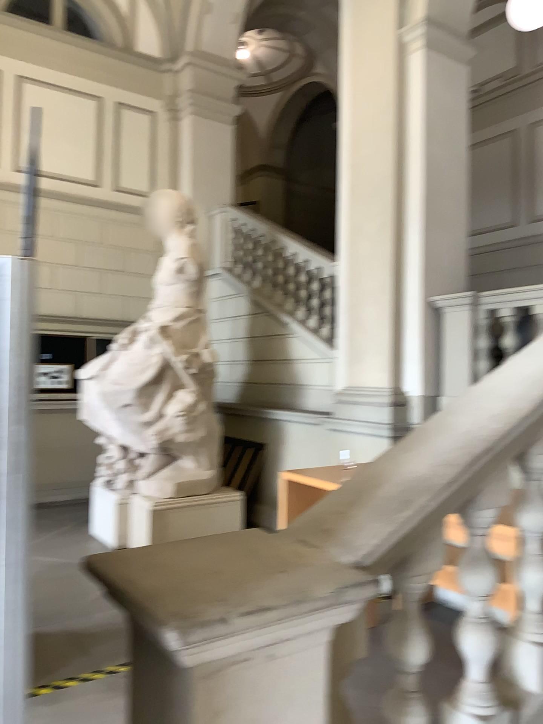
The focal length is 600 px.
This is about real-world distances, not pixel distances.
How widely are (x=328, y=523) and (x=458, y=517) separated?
1.25 ft

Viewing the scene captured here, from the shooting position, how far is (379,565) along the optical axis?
1.36 metres

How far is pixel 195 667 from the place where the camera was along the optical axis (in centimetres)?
102

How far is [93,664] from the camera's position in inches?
134

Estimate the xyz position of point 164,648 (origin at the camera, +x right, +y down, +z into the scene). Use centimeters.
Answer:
(-17, 47, 97)

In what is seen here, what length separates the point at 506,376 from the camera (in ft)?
6.05

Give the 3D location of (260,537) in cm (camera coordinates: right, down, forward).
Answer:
(-2, 42, 139)

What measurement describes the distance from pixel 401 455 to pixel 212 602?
2.46ft

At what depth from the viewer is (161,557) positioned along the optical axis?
1.25 meters

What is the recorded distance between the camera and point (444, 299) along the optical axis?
15.8 feet

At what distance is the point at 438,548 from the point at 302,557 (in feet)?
1.34

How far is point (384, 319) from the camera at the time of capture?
4969 millimetres

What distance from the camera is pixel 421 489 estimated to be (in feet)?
4.65

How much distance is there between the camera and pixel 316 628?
1.13 metres

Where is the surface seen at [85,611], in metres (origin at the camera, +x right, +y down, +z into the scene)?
(-1.22, 1.70, 3.98)

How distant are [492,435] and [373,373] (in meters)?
3.44
